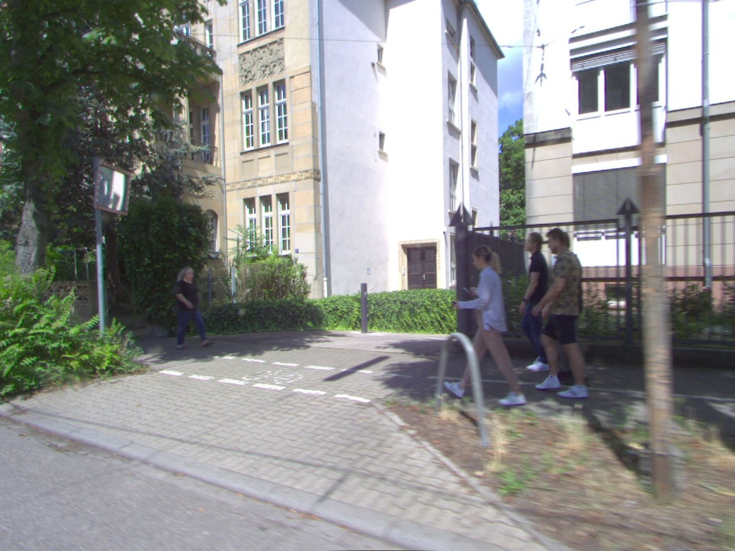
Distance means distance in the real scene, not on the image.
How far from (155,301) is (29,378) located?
177 inches

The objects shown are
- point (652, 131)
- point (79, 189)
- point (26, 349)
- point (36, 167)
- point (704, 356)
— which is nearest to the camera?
point (652, 131)

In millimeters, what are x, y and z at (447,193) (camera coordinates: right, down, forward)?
(3628, -3579, 20419)

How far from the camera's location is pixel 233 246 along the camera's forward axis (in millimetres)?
18338

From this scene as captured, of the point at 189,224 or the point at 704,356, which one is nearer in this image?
the point at 704,356

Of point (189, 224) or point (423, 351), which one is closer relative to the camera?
point (423, 351)

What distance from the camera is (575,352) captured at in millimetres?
4783

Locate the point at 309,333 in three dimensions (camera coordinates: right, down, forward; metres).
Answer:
(-1.51, 1.46, 11.87)

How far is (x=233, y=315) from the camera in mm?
11877

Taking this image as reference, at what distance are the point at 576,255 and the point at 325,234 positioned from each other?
40.6ft

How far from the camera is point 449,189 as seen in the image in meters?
21.1

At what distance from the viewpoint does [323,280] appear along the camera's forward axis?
54.5 feet

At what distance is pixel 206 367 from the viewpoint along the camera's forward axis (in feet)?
24.4

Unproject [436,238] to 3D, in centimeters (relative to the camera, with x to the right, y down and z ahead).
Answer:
(310, -160, 2031)

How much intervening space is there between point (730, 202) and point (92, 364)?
13450 mm

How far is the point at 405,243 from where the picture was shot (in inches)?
828

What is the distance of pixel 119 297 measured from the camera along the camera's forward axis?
13856 millimetres

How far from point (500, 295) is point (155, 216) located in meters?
8.69

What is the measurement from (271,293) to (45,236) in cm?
867

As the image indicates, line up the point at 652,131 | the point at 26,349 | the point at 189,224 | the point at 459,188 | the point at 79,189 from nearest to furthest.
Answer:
the point at 652,131, the point at 26,349, the point at 189,224, the point at 79,189, the point at 459,188

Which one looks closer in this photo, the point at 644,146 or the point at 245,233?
the point at 644,146

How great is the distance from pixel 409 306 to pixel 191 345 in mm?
7126

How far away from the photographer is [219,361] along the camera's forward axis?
7844 millimetres
